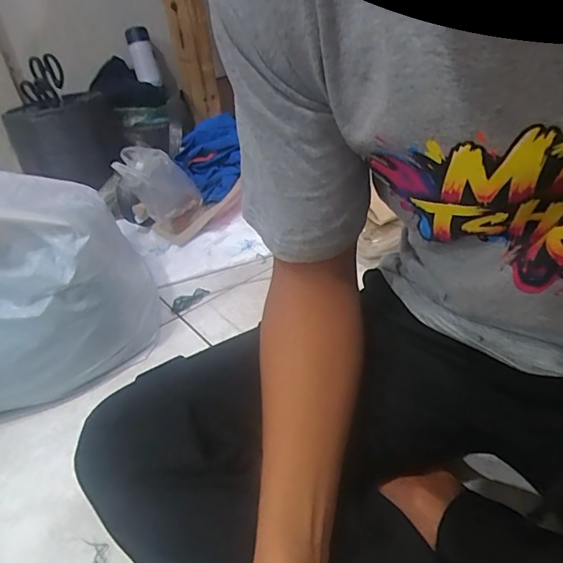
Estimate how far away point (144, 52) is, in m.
1.223
